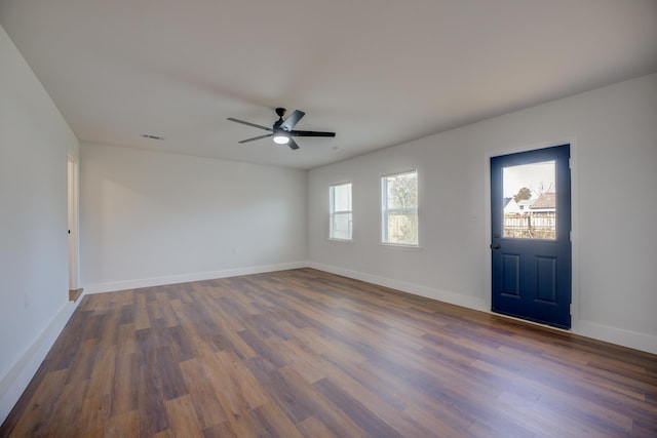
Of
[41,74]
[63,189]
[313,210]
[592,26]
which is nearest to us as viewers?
[592,26]

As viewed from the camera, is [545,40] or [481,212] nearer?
[545,40]

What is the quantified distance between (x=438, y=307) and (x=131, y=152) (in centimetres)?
592

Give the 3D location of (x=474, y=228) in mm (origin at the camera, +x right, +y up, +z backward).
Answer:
(2049, -129, -3795)

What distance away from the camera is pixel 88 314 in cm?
368

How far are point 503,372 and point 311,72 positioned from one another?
3.09m

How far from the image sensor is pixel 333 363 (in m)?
2.39

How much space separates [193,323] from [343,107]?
3.21 meters

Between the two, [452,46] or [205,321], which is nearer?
[452,46]

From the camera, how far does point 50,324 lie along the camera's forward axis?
2824mm

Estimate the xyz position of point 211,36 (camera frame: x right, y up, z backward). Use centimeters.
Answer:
(-86, 136, -201)

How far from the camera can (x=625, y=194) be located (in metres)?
2.67

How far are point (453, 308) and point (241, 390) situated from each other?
3.02 metres

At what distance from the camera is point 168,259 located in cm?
538

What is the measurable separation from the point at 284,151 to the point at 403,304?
3444 mm

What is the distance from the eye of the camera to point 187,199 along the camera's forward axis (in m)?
5.60

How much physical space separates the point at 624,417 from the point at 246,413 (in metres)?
2.43

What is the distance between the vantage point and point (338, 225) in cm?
643

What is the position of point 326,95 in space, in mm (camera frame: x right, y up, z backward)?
(-17, 1345, -2959)

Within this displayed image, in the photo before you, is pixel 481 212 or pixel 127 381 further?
pixel 481 212

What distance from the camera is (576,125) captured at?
295cm

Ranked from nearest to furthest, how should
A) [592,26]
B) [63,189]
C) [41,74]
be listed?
[592,26]
[41,74]
[63,189]

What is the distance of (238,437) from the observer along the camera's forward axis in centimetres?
158
